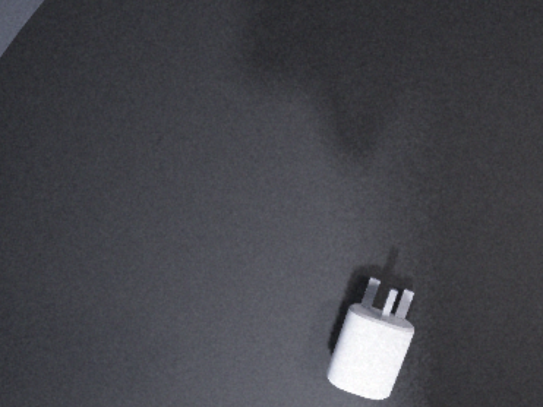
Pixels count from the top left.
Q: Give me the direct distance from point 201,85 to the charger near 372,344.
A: 20.3 cm
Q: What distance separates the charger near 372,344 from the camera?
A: 22.3 cm
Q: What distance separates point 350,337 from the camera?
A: 22.8 cm
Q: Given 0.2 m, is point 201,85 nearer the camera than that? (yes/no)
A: No
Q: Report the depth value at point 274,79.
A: 27.7 cm
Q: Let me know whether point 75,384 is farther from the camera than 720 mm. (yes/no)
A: No
